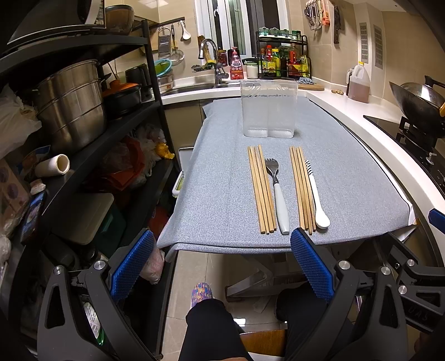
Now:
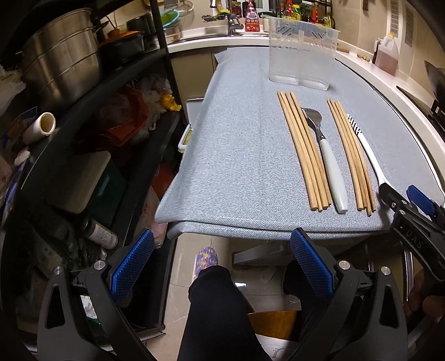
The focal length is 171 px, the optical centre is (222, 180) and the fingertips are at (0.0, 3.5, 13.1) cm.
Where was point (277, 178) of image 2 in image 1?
[238, 215]
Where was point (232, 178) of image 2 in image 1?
[208, 216]
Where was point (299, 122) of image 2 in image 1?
[260, 172]
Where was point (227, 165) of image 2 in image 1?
[205, 207]
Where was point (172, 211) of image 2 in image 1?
[169, 238]
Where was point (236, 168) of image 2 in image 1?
[211, 209]
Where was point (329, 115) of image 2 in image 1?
[289, 161]
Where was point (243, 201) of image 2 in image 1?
[214, 230]
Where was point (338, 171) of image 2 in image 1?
[285, 206]
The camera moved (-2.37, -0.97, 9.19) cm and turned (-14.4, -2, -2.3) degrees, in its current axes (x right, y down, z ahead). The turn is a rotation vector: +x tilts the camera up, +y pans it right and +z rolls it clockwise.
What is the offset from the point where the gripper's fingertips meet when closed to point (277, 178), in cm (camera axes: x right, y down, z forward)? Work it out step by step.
Same point in image 1: (238, 215)
Lens distortion: small
Without the rotation = (238, 215) rotated by (14.4, 2, 2.3) degrees = (243, 172)
Disparity in x = 243 - 277 = -34 px
Pixels from centre = 243 - 222 = 21 px
Depth = (focal length × move right - pixels from centre × move ahead) / disparity = (171 × (-2.37) - 21 × 9.19) / (-34) = (-405.27 - 192.99) / (-34) = -598.26 / (-34) = 17.6 cm
Right of the camera = (x - centre x) × depth / focal length = (277 - 222) × 17.6 / 171 = 5.7 cm
Down from the camera = (y - centre y) × depth / focal length = (178 - 180) × 17.6 / 171 = -0.2 cm
From the fingertips = (right, down, depth) - fingertips = (5.7, -0.2, 17.6) - (0.0, 3.5, 13.1) = (5.7, -3.7, 4.5) cm
Is that point where the fingertips would close? no
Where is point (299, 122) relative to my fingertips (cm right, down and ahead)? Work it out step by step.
Same point in image 1: (260, 172)
Lens distortion: too large to triangulate
Estimated depth ≈ 22.0 cm
Right of the camera ≈ 11.1 cm
Down from the camera ≈ -8.4 cm
From the fingertips = (right, down, depth) - fingertips = (11.1, -8.4, 22.0) - (0.0, 3.5, 13.1) = (11.1, -11.9, 8.9) cm
Is that point where the fingertips would close? no
